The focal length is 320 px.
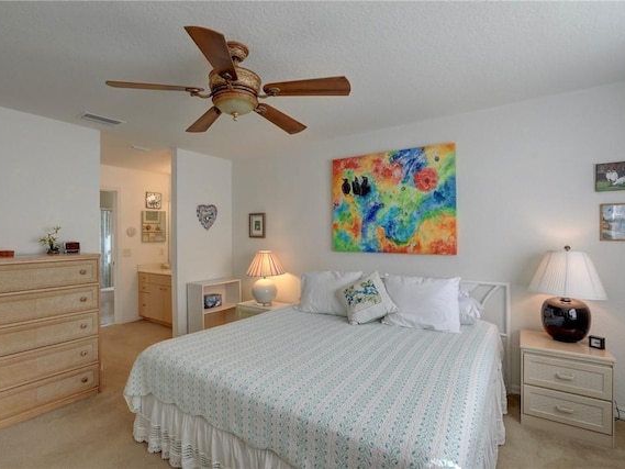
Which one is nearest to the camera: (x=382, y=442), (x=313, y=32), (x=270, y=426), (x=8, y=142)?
(x=382, y=442)

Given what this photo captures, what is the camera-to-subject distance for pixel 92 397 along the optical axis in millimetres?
2676

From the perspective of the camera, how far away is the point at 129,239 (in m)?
5.00

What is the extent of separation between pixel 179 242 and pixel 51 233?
49.7 inches

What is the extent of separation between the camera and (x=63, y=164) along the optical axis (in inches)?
113

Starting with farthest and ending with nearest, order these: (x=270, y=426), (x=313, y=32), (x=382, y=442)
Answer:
1. (x=313, y=32)
2. (x=270, y=426)
3. (x=382, y=442)

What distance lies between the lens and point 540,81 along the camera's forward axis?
7.71 ft

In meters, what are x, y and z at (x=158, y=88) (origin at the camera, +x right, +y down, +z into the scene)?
(-0.77, -0.73, 1.57)

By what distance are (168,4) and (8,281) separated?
7.36ft

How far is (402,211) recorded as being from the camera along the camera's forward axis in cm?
316

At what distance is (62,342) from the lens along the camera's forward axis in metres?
2.55

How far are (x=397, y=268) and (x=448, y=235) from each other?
1.91 ft

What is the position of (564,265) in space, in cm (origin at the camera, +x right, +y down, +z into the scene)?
(177, 22, 232)

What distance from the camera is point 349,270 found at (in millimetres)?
3498

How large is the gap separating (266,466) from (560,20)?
8.59ft

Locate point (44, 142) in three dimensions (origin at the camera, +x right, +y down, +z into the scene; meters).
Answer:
(-2.40, -0.83, 2.77)

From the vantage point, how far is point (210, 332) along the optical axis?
2.34 m

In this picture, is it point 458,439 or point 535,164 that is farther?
point 535,164

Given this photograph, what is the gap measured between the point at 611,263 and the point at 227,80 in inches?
115

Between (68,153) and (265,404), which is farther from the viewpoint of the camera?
(68,153)

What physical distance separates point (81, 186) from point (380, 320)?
3.06m

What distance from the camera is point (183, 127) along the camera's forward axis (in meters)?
3.12

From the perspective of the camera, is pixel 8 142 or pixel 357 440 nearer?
pixel 357 440
